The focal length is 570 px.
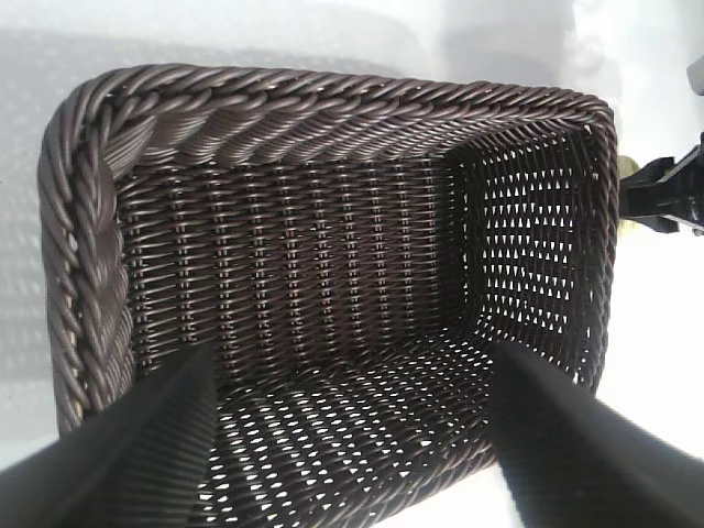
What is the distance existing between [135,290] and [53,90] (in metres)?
0.092

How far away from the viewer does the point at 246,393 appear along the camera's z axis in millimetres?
293

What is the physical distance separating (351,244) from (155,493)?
0.796ft

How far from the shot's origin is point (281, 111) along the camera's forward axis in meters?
0.199

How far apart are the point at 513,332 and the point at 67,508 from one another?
0.320 meters

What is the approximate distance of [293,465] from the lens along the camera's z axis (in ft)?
0.826

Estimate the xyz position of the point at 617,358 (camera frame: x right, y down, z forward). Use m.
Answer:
(0.231, 0.097, 0.510)

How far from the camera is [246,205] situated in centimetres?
28.5

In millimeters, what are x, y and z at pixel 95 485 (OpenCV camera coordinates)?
(-31, 28, 68)

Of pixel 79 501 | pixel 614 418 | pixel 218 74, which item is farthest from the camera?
pixel 218 74

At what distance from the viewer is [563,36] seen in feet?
1.390

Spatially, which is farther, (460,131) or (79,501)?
(460,131)

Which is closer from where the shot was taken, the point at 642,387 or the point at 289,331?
the point at 289,331

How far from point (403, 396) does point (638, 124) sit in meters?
0.340

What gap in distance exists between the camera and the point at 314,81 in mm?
198

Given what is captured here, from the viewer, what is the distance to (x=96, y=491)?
67 millimetres

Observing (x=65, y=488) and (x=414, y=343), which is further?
(x=414, y=343)

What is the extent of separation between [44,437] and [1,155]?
123 mm

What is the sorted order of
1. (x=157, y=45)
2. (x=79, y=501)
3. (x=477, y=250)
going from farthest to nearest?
(x=477, y=250) → (x=157, y=45) → (x=79, y=501)

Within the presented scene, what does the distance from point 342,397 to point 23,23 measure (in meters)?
0.222

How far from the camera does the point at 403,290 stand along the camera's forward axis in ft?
1.143

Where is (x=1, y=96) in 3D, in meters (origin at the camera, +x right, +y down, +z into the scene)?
(-0.144, -0.062, 0.231)

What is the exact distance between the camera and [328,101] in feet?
0.664
